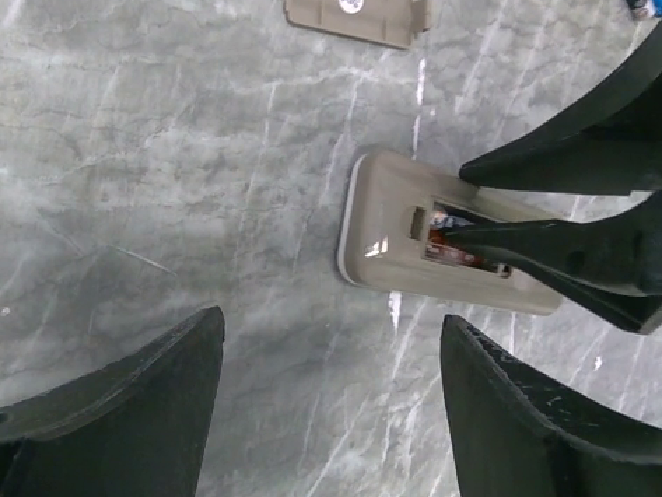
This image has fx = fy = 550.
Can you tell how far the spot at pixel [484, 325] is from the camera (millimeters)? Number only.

261

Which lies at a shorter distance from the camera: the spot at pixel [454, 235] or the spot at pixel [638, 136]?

spot at pixel [638, 136]

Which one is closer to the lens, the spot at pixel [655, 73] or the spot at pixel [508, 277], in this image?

spot at pixel [655, 73]

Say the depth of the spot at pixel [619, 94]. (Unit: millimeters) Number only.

147

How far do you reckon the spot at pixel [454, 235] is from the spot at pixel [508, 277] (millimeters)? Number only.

40

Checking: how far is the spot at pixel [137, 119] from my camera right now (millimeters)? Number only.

160

